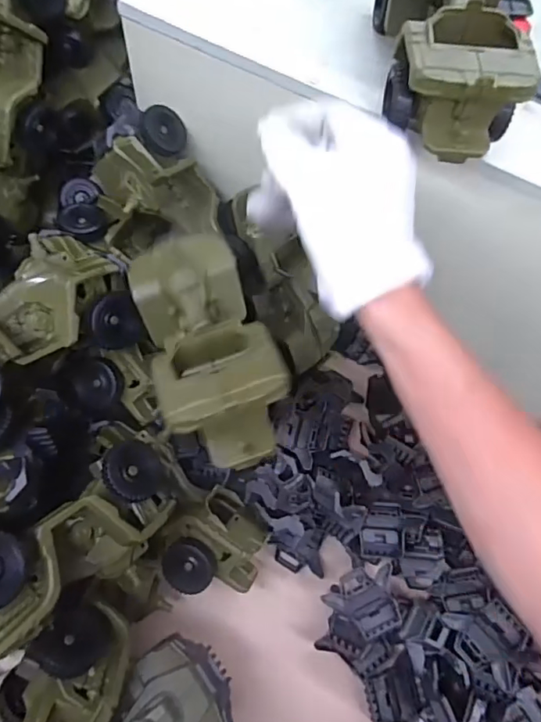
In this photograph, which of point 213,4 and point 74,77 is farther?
point 74,77

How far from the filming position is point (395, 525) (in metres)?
0.50

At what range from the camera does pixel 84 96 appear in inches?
20.13

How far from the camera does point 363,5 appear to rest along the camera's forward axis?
1.417 feet

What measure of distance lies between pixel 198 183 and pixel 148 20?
14.0 cm

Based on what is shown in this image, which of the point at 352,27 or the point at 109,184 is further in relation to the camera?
the point at 109,184

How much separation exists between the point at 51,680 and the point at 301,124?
37.9cm

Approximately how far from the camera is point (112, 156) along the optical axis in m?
0.47

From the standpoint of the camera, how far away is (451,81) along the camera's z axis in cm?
30.4

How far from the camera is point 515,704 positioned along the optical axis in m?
0.45

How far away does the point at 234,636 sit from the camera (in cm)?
49.2

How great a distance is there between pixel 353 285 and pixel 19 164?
0.40 meters

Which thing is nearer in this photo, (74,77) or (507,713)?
(507,713)

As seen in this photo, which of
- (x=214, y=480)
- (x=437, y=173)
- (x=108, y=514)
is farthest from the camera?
(x=214, y=480)

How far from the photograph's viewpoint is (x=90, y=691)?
1.116 feet

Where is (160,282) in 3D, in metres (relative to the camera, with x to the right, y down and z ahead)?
(-0.080, -0.057, 0.371)

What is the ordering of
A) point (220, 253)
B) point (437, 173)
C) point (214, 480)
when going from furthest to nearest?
point (214, 480) > point (437, 173) > point (220, 253)

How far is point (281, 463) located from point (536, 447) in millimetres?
260

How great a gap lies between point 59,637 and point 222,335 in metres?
0.23

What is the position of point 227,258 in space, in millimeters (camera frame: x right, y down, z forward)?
(-32, -77, 386)

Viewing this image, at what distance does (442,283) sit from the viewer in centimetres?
57.4

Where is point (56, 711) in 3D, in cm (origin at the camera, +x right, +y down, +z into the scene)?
(-13.4, 21.8, 32.3)

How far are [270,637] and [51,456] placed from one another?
0.27 m
